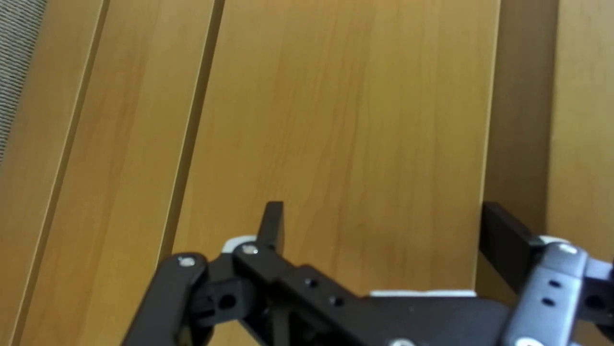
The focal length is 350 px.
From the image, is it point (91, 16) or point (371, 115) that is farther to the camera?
point (91, 16)

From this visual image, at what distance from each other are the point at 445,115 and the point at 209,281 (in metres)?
0.131

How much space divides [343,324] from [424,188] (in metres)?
0.109

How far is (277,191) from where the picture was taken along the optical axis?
21.3 cm

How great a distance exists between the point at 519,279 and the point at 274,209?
0.094 meters

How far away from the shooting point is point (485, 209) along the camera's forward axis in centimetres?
15.0

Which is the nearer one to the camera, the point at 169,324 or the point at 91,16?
the point at 169,324

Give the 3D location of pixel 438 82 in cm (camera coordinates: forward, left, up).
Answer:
(17.6, -6.5, 4.6)

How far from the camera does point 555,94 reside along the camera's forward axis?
0.151 meters

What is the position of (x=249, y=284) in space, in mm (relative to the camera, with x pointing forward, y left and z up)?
(112, 19, -35)

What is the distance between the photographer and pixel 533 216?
147 mm

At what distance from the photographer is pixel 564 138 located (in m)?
0.146

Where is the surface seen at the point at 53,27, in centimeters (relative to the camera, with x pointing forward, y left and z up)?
(52.9, 38.4, 22.0)

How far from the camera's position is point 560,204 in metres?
0.142

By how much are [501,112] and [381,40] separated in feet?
0.246

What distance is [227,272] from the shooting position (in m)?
0.112

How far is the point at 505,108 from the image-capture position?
0.164 meters

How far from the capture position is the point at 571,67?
150mm

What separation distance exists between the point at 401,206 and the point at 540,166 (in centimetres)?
6.1

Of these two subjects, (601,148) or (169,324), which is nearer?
(169,324)

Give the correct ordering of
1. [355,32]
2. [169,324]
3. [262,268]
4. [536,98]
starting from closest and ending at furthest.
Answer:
[169,324] → [262,268] → [536,98] → [355,32]

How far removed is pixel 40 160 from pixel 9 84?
0.229 m

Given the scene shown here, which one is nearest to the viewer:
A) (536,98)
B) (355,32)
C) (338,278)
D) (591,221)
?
(591,221)
